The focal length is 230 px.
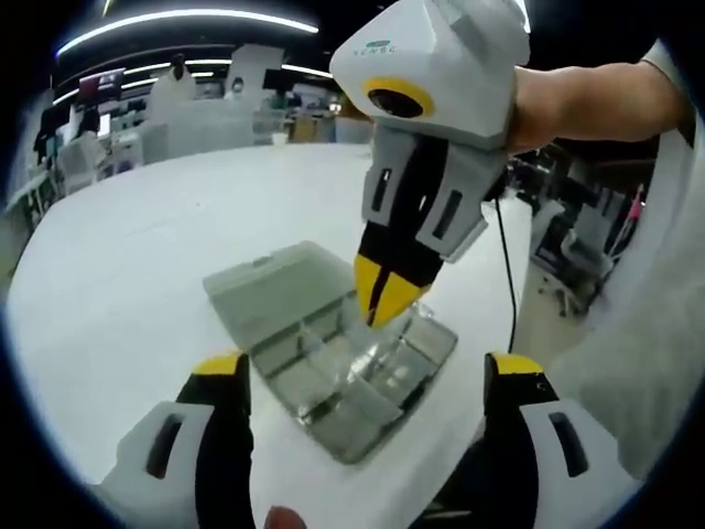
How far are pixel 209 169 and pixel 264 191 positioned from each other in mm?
307

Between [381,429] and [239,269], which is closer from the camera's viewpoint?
[381,429]

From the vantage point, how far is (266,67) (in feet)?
9.317

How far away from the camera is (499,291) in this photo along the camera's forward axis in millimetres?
380

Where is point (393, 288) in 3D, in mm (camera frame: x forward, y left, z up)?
(135, -18, -18)

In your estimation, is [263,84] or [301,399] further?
[263,84]

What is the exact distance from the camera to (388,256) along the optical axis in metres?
0.136

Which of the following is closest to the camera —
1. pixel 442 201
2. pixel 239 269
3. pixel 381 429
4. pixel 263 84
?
pixel 442 201

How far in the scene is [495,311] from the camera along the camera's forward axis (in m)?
0.332

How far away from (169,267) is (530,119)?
0.424 m

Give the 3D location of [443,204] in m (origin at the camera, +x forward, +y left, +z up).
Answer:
(0.113, -0.041, 0.027)

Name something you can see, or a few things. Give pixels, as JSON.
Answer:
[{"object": "clear plastic compartment box", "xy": [336, 369]}, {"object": "white table", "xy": [154, 209]}]

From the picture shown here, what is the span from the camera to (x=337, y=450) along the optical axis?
144 millimetres

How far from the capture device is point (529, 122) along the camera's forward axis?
3.63 inches

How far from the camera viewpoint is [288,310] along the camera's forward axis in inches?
9.71

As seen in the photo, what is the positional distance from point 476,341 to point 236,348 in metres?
0.293

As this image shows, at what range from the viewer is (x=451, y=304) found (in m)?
0.327

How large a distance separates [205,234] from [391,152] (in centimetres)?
35.6
